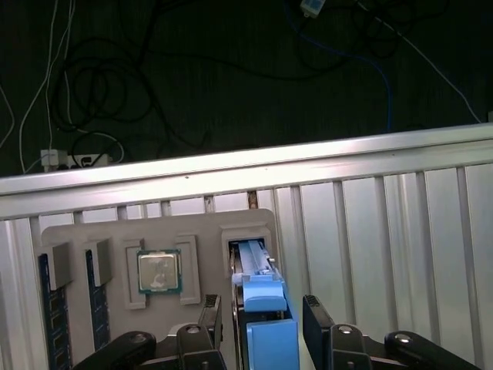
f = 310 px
the processor chip at (x=159, y=271) z-depth	25.9 cm
the processor chip at (x=159, y=271) width (real)	3.5 cm
which nearer the grey holder tray at (x=209, y=223) or the disk at (x=258, y=270)	the disk
point-to-point distance the disk at (x=258, y=270)–the processor chip at (x=159, y=271)	12.6 cm
